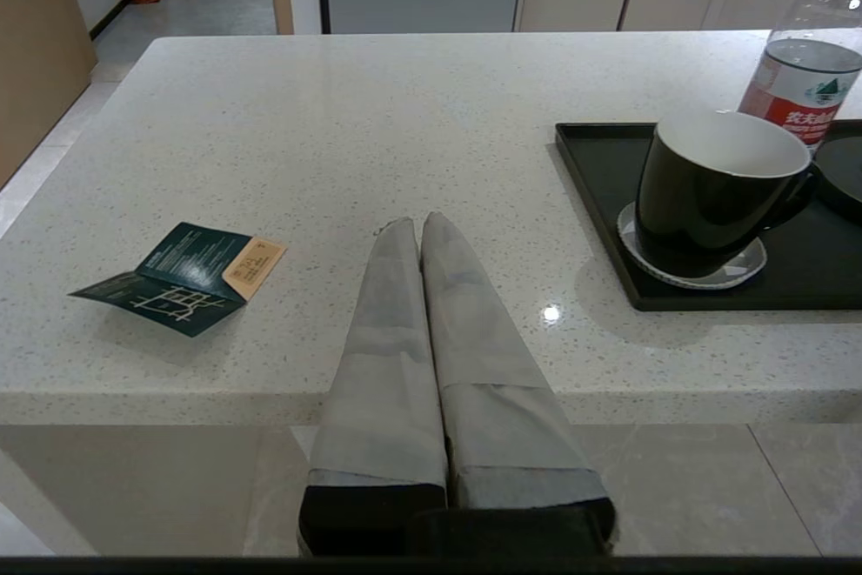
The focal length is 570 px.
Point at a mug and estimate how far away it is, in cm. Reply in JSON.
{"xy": [731, 177], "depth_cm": 33.6}
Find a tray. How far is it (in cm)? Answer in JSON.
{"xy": [838, 267], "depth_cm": 42.1}
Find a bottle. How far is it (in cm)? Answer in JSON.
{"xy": [823, 41], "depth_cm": 39.0}
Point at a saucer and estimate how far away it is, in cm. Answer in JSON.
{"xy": [742, 267], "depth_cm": 40.7}
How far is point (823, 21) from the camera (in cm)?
38.6
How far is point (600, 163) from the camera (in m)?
0.526
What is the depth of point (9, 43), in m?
2.148
